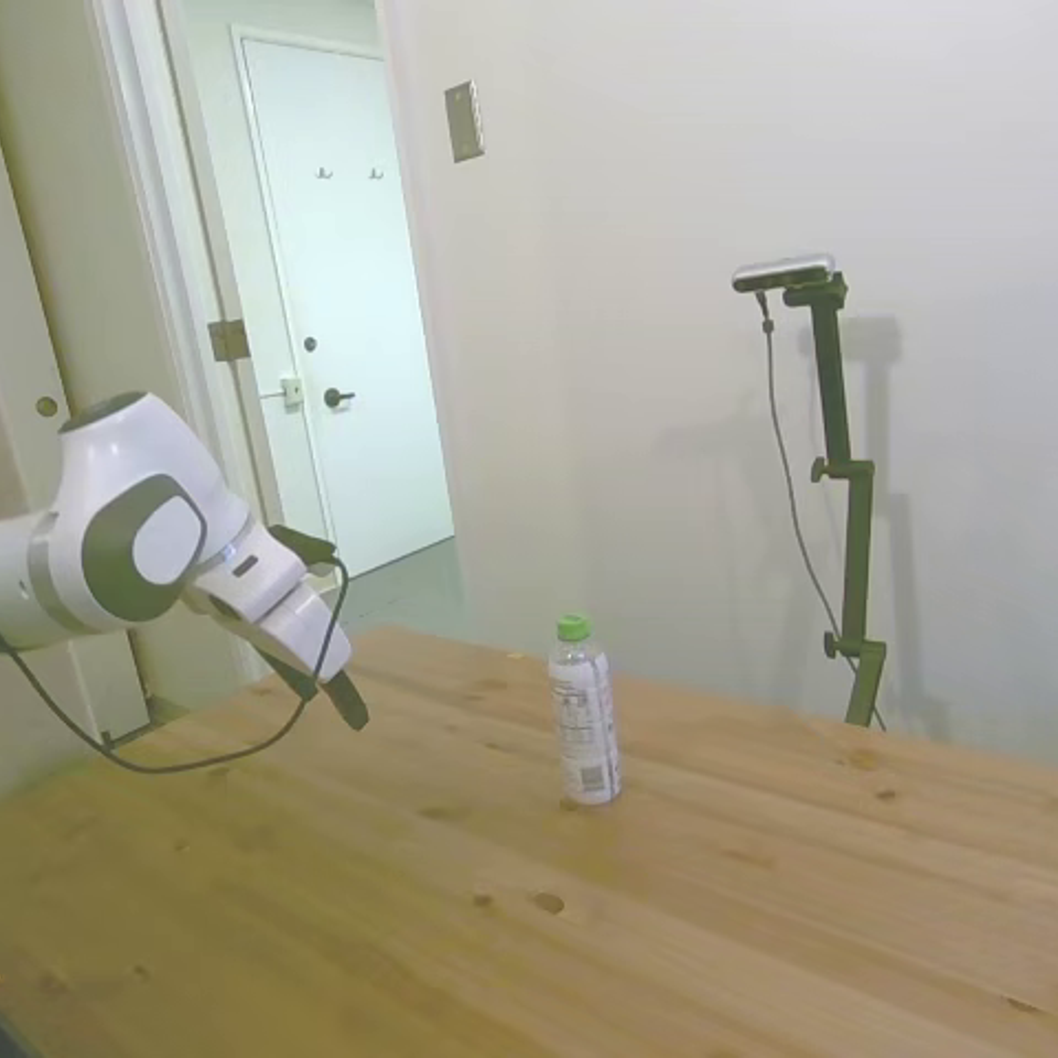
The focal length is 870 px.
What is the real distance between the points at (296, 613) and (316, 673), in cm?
5.2
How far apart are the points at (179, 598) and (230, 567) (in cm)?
7.0
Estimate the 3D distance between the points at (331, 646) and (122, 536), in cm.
18.8
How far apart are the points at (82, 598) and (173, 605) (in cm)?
6.2
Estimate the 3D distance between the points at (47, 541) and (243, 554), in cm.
14.6
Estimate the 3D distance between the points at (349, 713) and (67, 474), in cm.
31.5
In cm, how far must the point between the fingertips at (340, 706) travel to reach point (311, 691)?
4.2
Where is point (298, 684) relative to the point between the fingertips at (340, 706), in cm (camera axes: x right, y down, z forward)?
-4.3, -1.9, 1.1
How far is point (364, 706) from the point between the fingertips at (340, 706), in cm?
5.3
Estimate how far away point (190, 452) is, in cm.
66.6
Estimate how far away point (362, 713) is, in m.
0.801
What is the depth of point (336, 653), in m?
0.707
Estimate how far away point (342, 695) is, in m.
0.774
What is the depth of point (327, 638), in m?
0.700
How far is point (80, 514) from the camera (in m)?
0.597
